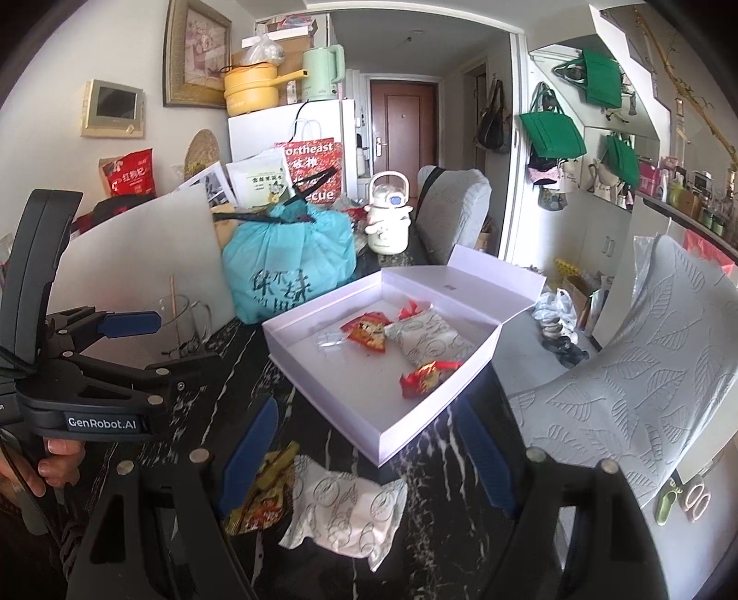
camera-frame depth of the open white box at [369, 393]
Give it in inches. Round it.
About 13 inches.
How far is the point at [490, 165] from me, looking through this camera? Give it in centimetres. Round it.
Estimated at 199 centimetres.
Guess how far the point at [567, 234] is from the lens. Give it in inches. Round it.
It's about 70 inches away.
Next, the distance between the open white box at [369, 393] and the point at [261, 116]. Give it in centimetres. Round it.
My estimate is 109 centimetres.
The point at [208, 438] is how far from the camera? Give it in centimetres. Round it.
28 centimetres from the camera.
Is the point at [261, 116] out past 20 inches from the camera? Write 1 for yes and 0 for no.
1
